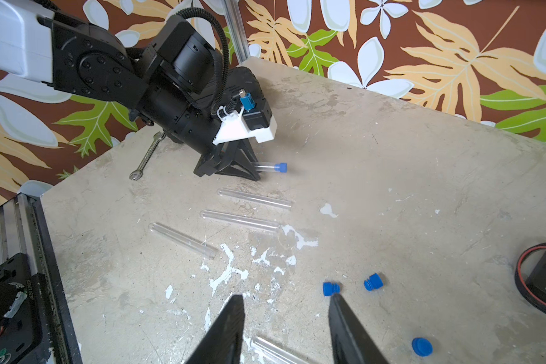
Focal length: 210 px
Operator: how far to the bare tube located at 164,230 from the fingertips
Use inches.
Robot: about 14.2 in
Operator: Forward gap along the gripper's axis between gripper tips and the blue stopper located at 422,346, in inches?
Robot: about 2.7 in
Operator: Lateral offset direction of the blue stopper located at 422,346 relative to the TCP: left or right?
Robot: right
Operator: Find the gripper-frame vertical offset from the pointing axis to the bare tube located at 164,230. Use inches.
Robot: down by 5.9 in
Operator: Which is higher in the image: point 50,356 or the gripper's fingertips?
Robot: the gripper's fingertips
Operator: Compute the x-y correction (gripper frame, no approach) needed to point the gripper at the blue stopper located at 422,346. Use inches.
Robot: right by 5.8 in, down by 6.1 in
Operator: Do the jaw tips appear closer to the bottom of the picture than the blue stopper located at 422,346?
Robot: no
